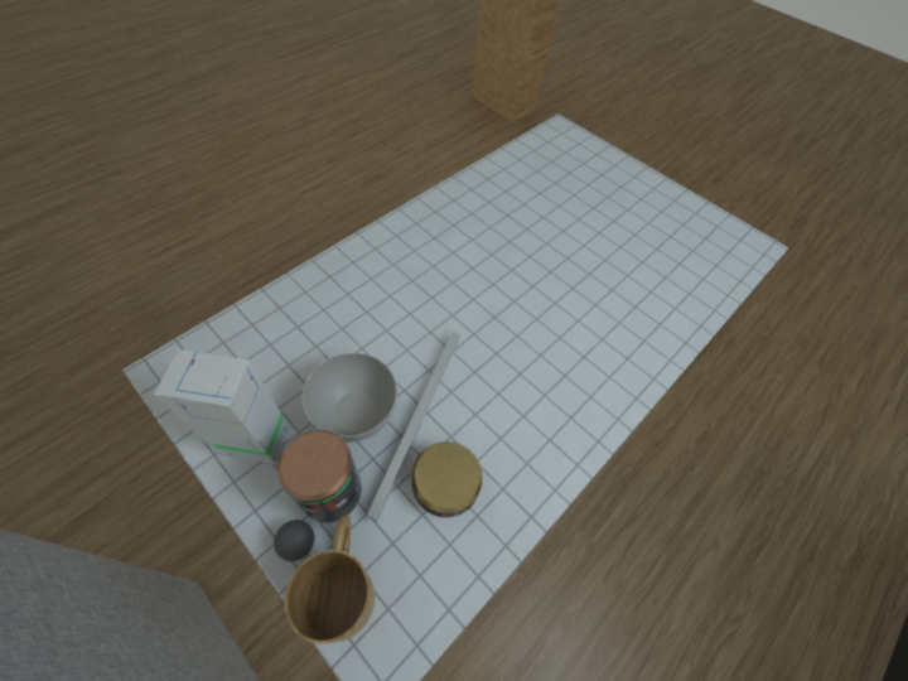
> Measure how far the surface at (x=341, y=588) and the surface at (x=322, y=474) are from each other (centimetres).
14.1cm
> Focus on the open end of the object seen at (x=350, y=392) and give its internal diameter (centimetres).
11.3cm
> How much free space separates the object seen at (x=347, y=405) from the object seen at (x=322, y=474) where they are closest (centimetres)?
1.2cm
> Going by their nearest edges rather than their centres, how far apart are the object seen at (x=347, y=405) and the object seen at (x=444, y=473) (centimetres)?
5.5cm
